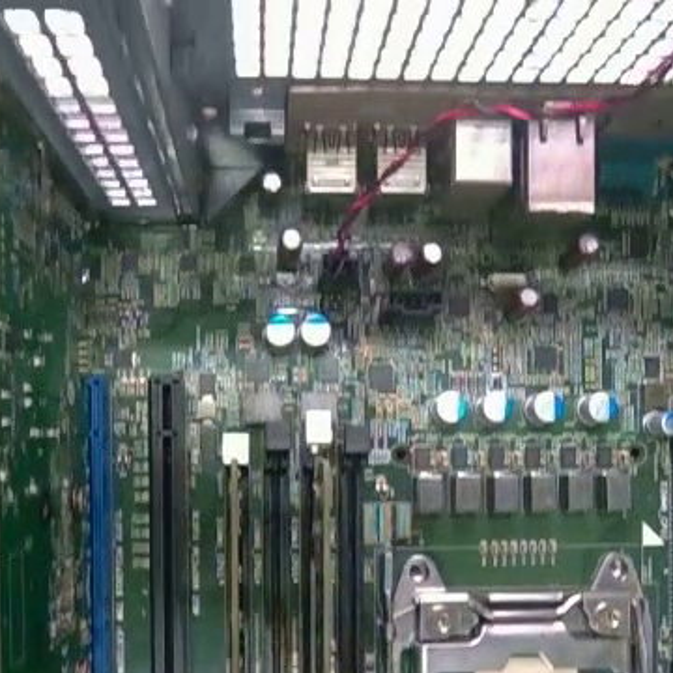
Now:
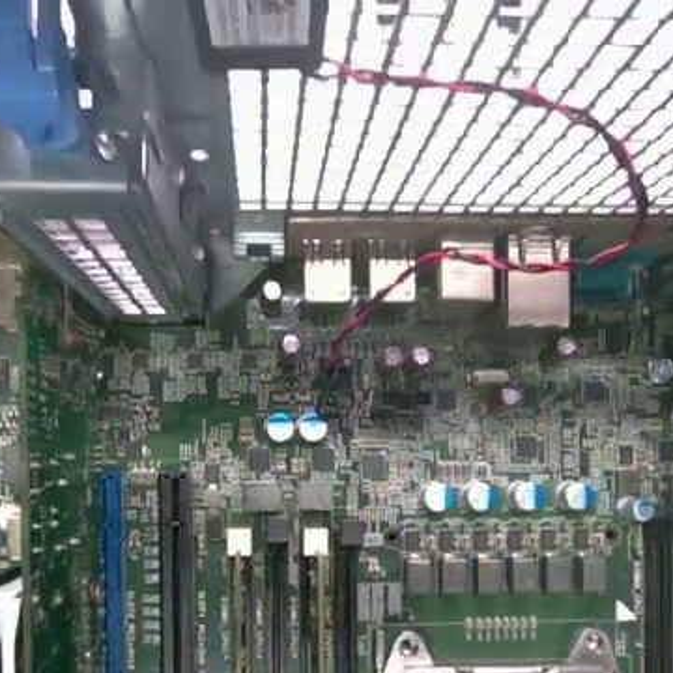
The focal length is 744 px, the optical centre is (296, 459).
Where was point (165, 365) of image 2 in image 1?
[156, 267]
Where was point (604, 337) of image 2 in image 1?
[628, 240]
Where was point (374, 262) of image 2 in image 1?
[382, 150]
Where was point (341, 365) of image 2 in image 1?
[345, 258]
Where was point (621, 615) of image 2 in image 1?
[647, 540]
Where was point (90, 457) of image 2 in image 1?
[73, 351]
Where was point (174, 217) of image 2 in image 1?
[165, 58]
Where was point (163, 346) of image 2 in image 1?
[154, 247]
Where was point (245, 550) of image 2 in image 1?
[242, 459]
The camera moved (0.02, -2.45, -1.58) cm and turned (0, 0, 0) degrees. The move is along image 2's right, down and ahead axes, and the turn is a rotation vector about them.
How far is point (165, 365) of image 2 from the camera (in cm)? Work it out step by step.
Same point in image 1: (156, 267)
Lens distortion: small
Without the rotation = (156, 267) rotated by (0, 0, 0) degrees = (156, 267)
Shift in y = 267 − 365 = -98 px
Pixels from centre = 267 − 459 = -192 px
Depth = (focal length × move down − pixels from centre × move ahead) / shift = (744 × (-2.45) − (-192) × (-1.58)) / (-98) = (-1822.8 − 303.36) / (-98) = -2126.16 / (-98) = 21.7 cm
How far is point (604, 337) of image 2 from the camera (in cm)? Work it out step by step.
Same point in image 1: (628, 240)
Lens distortion: small
Without the rotation = (628, 240) rotated by (0, 0, 0) degrees = (628, 240)
Shift in y = 240 − 337 = -97 px
Pixels from centre = 240 − 459 = -219 px
Depth = (focal length × move down − pixels from centre × move ahead) / shift = (744 × (-2.45) − (-219) × (-1.58)) / (-97) = (-1822.8 − 346.02) / (-97) = -2168.82 / (-97) = 22.4 cm
